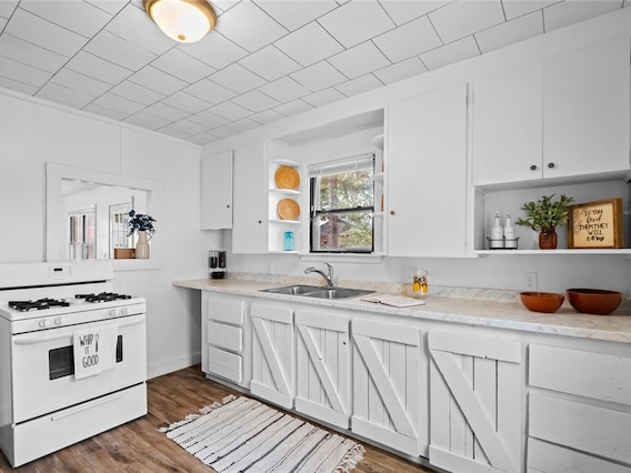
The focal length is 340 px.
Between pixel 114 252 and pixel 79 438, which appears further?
pixel 114 252

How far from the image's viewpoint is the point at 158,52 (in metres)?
2.09

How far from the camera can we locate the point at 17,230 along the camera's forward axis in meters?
2.63

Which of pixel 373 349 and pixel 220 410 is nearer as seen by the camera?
pixel 373 349

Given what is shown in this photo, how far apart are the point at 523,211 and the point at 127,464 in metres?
2.91

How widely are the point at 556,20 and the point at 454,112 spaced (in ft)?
2.11

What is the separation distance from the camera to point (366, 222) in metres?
3.13

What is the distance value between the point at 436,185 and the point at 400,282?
34.8 inches

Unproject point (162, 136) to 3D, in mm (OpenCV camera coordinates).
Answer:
(-1595, -1050, 3588)

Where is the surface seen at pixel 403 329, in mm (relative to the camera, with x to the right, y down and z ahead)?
(521, 547, 2031)

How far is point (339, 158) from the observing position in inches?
127

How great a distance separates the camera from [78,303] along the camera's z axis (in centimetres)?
244

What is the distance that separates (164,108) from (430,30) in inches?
85.8

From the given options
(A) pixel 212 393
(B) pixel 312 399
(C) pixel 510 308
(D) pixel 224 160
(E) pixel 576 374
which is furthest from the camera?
(D) pixel 224 160

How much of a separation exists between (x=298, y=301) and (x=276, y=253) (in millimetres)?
1063

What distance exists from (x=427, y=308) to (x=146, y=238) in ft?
9.06

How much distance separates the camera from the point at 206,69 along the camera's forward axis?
2.29 meters

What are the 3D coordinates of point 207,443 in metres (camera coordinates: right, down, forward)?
(-0.71, 1.35, 2.24)

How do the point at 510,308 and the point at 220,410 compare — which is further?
the point at 220,410

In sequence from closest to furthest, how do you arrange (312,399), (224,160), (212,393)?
(312,399), (212,393), (224,160)

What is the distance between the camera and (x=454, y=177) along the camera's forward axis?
7.30 feet

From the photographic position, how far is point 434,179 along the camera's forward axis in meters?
2.30

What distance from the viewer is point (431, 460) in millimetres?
1948
